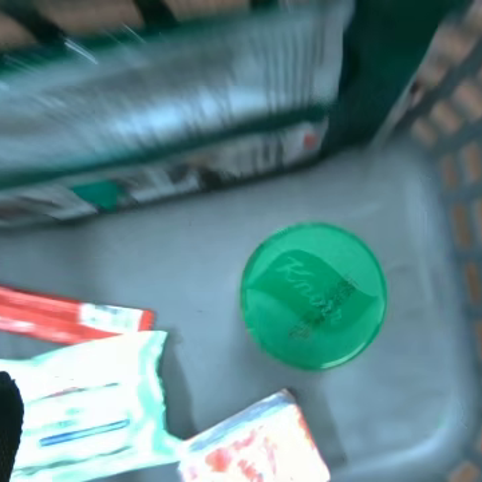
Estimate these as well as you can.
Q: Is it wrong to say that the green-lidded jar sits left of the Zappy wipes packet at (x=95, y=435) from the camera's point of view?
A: yes
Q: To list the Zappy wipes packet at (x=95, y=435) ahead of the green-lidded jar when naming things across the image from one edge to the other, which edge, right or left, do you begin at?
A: left
